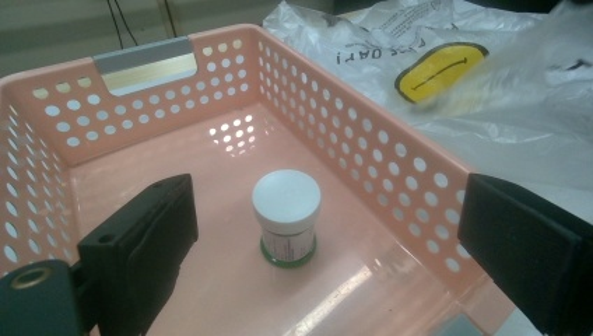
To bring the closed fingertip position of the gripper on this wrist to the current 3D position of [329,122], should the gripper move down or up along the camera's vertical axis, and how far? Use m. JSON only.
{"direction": "up", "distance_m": 0.043}

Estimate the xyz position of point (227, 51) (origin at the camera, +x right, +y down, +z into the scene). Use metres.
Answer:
(-0.067, -0.113, 0.293)

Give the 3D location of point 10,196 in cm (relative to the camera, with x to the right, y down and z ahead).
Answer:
(-15.0, 1.5, 15.8)

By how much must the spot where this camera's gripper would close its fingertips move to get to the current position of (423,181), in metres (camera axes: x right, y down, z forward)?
(0.065, 0.000, 0.067)

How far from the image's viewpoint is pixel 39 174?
20.6 cm

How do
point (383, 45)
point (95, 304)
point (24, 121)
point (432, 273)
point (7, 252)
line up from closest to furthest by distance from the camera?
1. point (95, 304)
2. point (7, 252)
3. point (432, 273)
4. point (24, 121)
5. point (383, 45)

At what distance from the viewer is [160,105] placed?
28.7cm

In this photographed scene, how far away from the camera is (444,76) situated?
0.346m

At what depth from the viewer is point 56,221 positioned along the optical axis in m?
0.196

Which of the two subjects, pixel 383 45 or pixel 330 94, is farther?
pixel 383 45

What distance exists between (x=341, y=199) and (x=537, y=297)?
0.180 m

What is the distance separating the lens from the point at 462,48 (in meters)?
0.348

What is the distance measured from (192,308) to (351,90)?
175 mm

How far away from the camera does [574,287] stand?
0.058m

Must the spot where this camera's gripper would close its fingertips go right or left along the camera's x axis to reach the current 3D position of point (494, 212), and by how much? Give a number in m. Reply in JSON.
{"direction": "right", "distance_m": 0.039}

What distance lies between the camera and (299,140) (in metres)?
0.290

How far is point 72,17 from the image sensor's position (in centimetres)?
112.6

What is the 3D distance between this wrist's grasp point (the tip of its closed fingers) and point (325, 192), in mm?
138

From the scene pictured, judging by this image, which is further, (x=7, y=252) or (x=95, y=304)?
(x=7, y=252)

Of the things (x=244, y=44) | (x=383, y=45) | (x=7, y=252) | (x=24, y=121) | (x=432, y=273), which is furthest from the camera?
(x=383, y=45)

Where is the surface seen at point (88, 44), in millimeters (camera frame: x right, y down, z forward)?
(-835, -498, 1208)

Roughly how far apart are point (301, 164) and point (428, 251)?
12.5 centimetres

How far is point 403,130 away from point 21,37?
1462mm

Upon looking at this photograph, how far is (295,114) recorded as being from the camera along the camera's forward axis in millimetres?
280

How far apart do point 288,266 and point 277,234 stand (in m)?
0.037

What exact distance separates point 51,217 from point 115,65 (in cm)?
13.2
